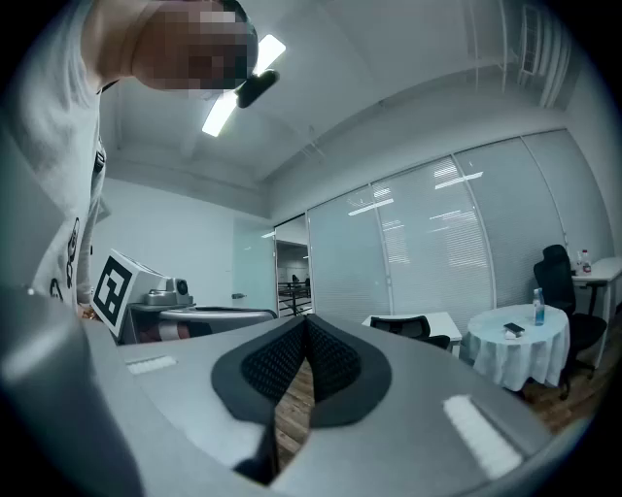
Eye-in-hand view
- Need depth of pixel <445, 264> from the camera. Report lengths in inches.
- About 51.1 inches
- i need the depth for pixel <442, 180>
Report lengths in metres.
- About 1.361 metres
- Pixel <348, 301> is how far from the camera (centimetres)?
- About 200.5 centimetres
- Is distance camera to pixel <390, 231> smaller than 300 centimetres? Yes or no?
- Yes
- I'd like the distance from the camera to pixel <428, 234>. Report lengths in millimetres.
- About 1459 millimetres
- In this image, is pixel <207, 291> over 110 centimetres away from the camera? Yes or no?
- Yes
